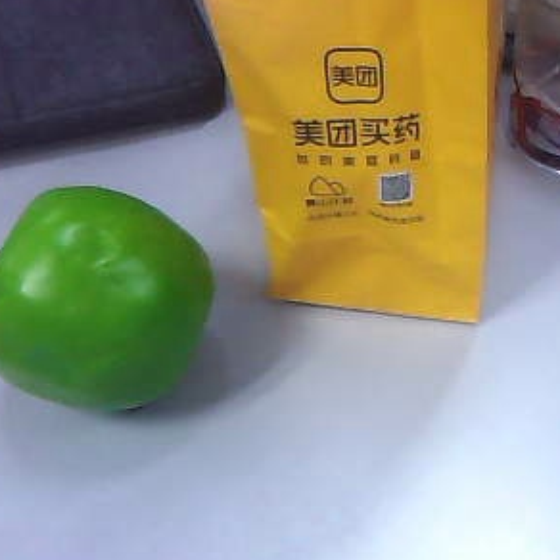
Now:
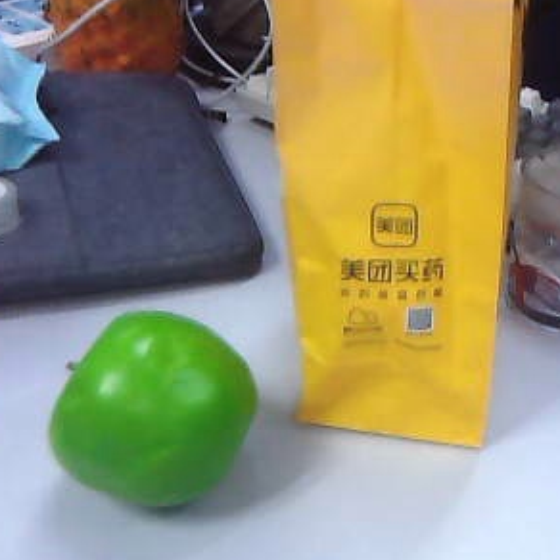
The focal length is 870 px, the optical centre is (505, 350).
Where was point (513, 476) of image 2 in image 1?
[513, 355]
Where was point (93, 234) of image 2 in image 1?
[24, 73]
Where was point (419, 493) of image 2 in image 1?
[407, 380]
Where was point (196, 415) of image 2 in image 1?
[139, 314]
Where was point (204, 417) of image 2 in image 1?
[147, 316]
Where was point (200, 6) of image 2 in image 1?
out of view
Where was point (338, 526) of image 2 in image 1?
[318, 422]
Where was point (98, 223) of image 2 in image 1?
[30, 58]
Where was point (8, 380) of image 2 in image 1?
out of view
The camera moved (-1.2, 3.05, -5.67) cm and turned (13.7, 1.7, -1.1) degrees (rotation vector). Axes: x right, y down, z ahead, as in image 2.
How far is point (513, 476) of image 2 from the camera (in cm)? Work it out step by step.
In image 1: (513, 355)
Lens distortion: small
Without the rotation = (513, 355) rotated by (-13.7, -1.7, 1.1) degrees = (485, 567)
Disparity in y = 567 - 476 = 91 px
Pixels from centre = 567 - 350 = 217 px
Depth = (focal length * move down - pixels from centre * move ahead) / disparity = (870 * 3.05 - 217 * (-5.67)) / 91 = (2653.5 - (-1230.39)) / 91 = 3883.89 / 91 = 42.7 cm
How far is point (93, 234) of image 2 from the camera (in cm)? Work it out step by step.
In image 1: (24, 73)
Lens distortion: small
Without the rotation = (24, 73) rotated by (-13.7, -1.7, 1.1) degrees = (16, 278)
Disparity in x = 16 - 93 = -77 px
Pixels from centre = 16 - 505 = -489 px
Depth = (focal length * move right - pixels from centre * move ahead) / disparity = (870 * (-1.2) - (-489) * (-5.67)) / (-77) = (-1044 - 2772.63) / (-77) = -3816.63 / (-77) = 49.6 cm
